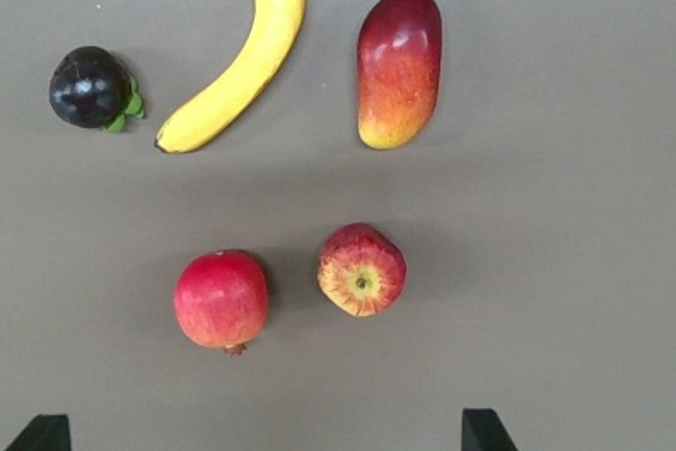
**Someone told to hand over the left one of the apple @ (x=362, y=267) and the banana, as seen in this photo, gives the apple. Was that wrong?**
yes

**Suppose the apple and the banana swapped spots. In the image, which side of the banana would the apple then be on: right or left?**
left

